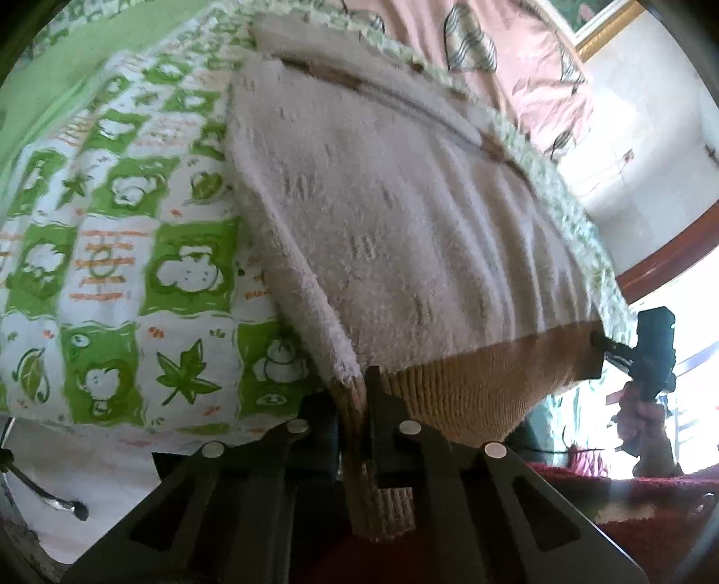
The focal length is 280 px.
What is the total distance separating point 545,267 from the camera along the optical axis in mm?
259

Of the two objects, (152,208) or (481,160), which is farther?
(481,160)

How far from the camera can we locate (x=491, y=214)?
10.06 inches

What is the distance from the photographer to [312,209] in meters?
0.136

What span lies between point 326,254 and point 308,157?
0.221ft

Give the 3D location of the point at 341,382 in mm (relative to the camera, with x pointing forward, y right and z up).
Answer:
(95, -4, -28)

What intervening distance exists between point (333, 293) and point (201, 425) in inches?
3.14

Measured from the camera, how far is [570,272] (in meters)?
0.297

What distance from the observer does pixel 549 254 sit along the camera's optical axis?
28.0cm

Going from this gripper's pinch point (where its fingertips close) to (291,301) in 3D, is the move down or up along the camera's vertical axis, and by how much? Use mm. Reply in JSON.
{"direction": "up", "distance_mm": 35}

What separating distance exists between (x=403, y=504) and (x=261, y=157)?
183mm

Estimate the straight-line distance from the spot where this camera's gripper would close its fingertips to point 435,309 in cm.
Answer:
6.0

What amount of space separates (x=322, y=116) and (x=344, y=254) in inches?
5.03

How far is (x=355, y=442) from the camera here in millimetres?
91

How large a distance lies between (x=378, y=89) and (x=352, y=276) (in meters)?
0.260

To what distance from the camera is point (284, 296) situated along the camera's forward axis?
0.106m

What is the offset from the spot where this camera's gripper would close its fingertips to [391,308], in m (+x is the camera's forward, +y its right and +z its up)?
(0.007, 0.019, 0.031)

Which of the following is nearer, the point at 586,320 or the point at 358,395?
the point at 358,395

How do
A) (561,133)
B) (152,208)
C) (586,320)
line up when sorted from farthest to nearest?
(561,133) > (586,320) > (152,208)

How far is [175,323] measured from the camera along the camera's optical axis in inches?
3.38

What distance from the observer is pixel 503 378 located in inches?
6.59

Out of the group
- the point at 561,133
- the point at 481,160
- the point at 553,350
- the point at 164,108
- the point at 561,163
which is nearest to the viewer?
the point at 164,108

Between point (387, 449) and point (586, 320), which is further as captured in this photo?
point (586, 320)

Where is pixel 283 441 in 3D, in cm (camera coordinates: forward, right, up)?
(7.1, -2.0, -4.0)

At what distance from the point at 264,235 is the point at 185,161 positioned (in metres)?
0.067

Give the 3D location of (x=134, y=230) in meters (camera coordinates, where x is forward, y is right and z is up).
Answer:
(0.084, -0.089, 0.029)

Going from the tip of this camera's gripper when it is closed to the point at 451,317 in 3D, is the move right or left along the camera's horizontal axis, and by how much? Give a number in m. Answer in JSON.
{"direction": "right", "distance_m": 0.058}
